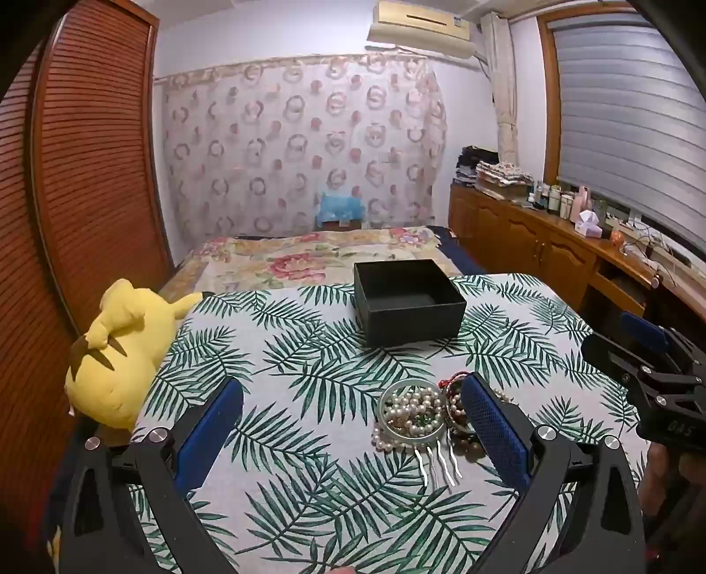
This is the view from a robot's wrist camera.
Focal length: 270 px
- farther object (the metal hair comb near (443,465) | the spot at pixel (191,192)): the spot at pixel (191,192)
- the spot at pixel (151,193) compared to the spot at pixel (419,195), nearer: the spot at pixel (151,193)
- the spot at pixel (369,431) depth value: 0.240 m
